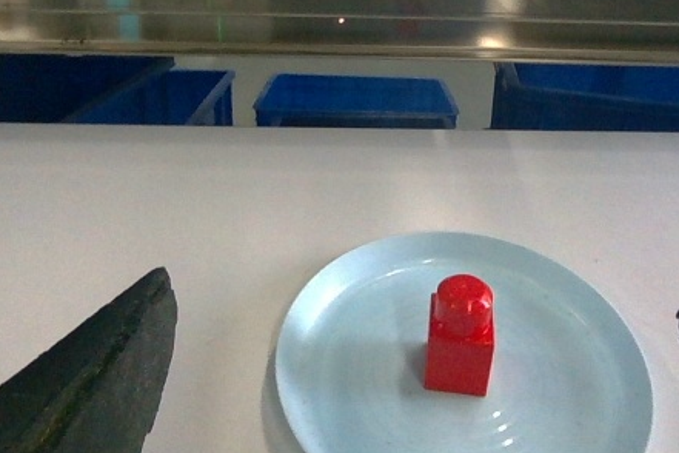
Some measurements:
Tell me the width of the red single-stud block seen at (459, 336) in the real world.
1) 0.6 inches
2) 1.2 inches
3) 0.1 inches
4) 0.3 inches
2
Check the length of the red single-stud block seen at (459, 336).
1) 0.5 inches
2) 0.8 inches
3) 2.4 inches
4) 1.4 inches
3
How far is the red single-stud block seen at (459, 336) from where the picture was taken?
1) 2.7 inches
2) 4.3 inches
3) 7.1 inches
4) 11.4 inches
4
